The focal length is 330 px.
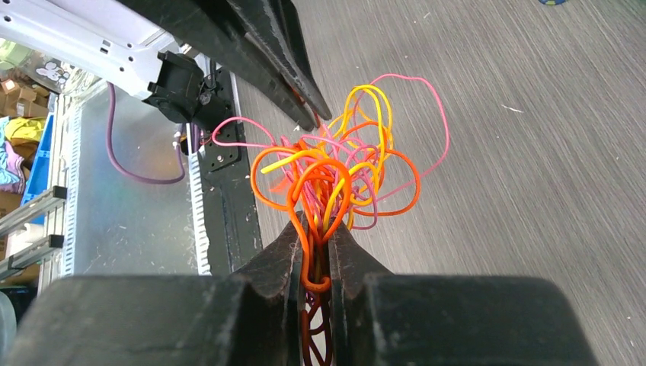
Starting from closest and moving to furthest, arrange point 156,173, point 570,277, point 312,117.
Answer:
point 312,117 < point 570,277 < point 156,173

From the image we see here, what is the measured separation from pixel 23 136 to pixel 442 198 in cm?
289.7

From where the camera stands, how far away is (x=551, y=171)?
1.164 feet

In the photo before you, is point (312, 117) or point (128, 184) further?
point (128, 184)

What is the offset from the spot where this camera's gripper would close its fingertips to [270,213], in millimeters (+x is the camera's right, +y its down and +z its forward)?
(-80, 27, 352)

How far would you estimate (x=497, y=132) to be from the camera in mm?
388

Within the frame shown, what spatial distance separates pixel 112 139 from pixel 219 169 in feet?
1.14

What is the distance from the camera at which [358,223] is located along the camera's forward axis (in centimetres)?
43.6

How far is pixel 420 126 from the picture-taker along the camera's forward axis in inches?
16.95

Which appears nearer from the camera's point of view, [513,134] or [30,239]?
[513,134]

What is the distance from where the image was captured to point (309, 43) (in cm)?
55.1

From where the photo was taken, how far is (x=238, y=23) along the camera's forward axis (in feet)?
0.53

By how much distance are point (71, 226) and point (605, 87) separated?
0.96 metres

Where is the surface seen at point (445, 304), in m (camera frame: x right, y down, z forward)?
(0.012, 0.012, 0.033)

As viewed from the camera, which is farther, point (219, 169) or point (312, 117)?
point (219, 169)

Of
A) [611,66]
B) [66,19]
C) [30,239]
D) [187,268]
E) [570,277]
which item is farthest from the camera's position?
[30,239]

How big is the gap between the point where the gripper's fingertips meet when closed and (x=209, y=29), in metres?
0.10

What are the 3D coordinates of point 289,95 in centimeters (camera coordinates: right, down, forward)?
(-1.9, -4.9, 18.1)

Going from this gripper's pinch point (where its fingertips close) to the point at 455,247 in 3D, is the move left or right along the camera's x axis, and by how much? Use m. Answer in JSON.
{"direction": "right", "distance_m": 0.153}

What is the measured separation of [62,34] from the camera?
0.38 meters

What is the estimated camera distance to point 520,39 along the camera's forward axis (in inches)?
15.83

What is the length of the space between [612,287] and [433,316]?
15.43 inches

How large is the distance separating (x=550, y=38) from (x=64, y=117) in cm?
106.2

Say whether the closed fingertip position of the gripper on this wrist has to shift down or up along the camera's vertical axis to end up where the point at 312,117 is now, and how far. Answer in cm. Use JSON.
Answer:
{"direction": "up", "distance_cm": 5.6}

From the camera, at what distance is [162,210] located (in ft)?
1.98

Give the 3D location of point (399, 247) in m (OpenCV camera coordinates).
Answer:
(0.092, 0.078, 0.406)

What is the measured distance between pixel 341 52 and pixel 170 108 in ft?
0.90
